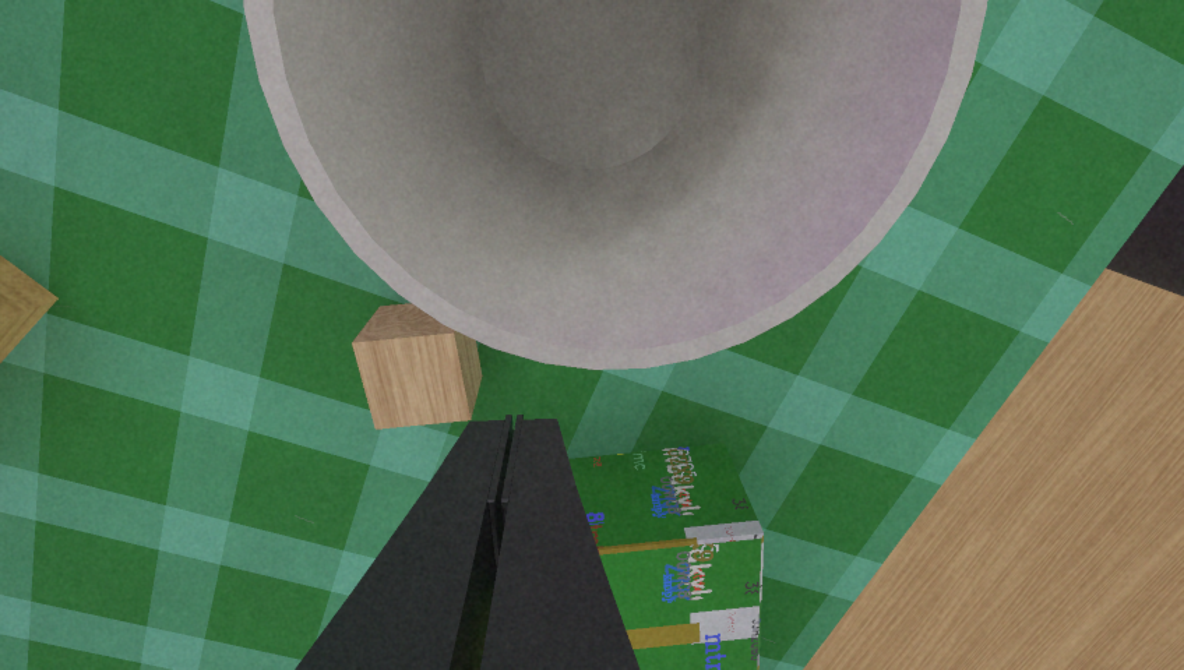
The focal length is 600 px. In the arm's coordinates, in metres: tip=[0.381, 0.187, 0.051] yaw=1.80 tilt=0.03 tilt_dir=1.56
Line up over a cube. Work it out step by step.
Cube: pixel (416, 369)
Going straight down, the gripper lands at: (536, 295)
Gap right in the picture ≈ -0.029 m
Gap up in the picture ≈ -0.011 m
Picture right, in the arm's axes = (cos(yaw), sin(yaw)) = (cos(1.80), sin(1.80)) = (-0.227, 0.974)
Picture up, in the arm's axes = (-sin(yaw), cos(yaw)) = (-0.974, -0.227)
Move = gap right × picture right + gap up × picture up = -0.029 × (-0.227, 0.974) + (-0.011) × (-0.974, -0.227) = (0.017, -0.026) m
Goal = tip + move = (0.381, 0.187) + (0.017, -0.026) = (0.398, 0.161) m
Distance to move = √(0.017² + (-0.026)²) = 0.031 m
Lined up before the move (within 0.02 m)? 0.031 ≥ 0.02, so no
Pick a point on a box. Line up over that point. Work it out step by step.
Box: pixel (679, 554)
Going straight down, the gripper lands at: (536, 295)
Gap right in the picture ≈ 0.035 m
Gap up in the picture ≈ -0.058 m
Picture right, in the arm's axes = (cos(yaw), sin(yaw)) = (cos(1.80), sin(1.80)) = (-0.227, 0.974)
Picture up, in the arm's axes = (-sin(yaw), cos(yaw)) = (-0.974, -0.227)
Move = gap right × picture right + gap up × picture up = 0.035 × (-0.227, 0.974) + (-0.058) × (-0.974, -0.227) = (0.049, 0.047) m
Goal = tip + move = (0.381, 0.187) + (0.049, 0.047) = (0.430, 0.234) m
Distance to move = √(0.049² + 0.047²) = 0.068 m
Lined up before the move (within 0.02 m)? 0.068 ≥ 0.02, so no
